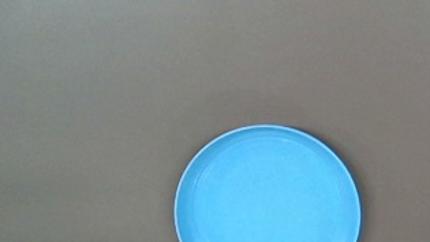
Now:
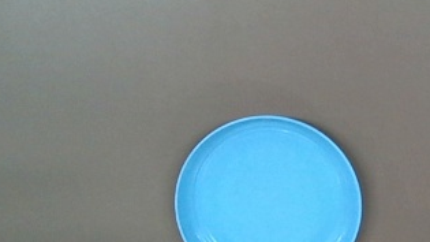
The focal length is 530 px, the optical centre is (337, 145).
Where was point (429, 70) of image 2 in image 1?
[427, 79]
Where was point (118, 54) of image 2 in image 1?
[118, 63]
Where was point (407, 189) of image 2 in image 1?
[406, 197]
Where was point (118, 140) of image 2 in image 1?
[117, 149]
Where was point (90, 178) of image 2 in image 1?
[90, 187]
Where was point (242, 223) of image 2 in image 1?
[241, 232]
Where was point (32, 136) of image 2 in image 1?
[32, 145]
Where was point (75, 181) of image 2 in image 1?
[75, 190]
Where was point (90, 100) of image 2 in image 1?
[90, 109]
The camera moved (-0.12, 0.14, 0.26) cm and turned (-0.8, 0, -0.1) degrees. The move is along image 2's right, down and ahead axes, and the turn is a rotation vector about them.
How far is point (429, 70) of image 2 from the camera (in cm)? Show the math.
Match in image 1: (427, 79)
Lens distortion: small
Corrected for the turn = (427, 79) rotated by (0.8, 0, 0.1) degrees = (427, 72)
Shift in x = 427 - 429 = -2 px, too small to triangulate
Depth by eye ~ 55.3 cm
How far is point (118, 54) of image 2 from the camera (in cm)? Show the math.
Match in image 1: (118, 63)
Lens distortion: small
Corrected for the turn = (118, 63) rotated by (0.8, 0, 0.1) degrees = (118, 55)
Shift in y = 55 - 54 = 1 px, too small to triangulate
Depth by eye ~ 55.5 cm
